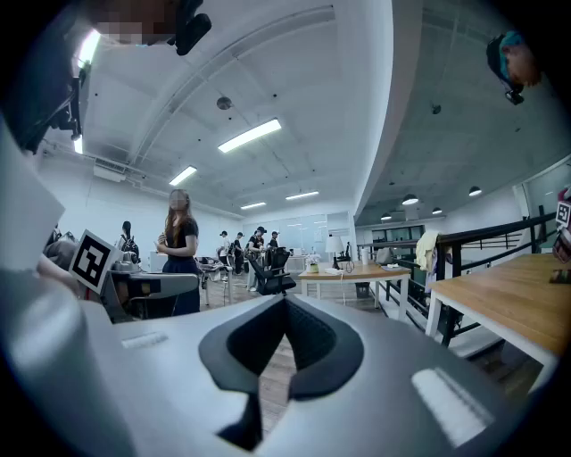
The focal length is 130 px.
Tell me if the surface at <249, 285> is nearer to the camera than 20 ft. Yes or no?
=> Yes.
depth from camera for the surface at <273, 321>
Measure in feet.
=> 0.3
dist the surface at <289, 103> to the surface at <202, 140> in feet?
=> 7.3
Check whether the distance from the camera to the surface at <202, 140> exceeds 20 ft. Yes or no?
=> No.
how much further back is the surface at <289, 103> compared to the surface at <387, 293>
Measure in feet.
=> 1.2
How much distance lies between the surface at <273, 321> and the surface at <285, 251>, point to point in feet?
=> 9.4
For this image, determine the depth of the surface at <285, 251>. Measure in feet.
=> 9.6
